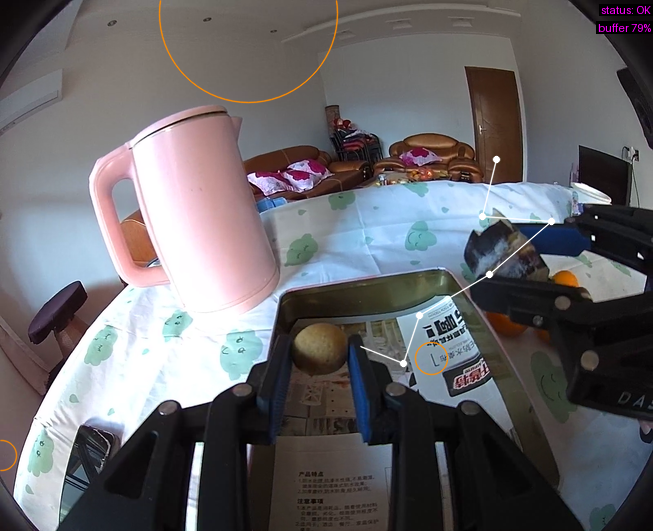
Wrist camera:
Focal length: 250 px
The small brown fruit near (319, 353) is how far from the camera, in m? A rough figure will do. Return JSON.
{"estimate_m": 0.11}
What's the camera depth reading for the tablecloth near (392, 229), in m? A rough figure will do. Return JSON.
{"estimate_m": 0.36}
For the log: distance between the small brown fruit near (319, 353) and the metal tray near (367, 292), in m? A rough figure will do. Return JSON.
{"estimate_m": 0.12}
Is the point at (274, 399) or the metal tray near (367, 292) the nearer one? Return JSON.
{"estimate": "point at (274, 399)"}
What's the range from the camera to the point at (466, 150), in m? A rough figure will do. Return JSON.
{"estimate_m": 2.87}
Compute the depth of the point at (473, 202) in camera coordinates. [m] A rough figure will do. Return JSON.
{"estimate_m": 0.36}
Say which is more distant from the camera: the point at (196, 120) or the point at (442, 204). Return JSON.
{"estimate": "point at (442, 204)"}
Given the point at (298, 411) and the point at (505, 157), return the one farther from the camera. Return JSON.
{"estimate": "point at (505, 157)"}
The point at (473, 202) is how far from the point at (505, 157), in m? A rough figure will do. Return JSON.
{"estimate_m": 4.20}
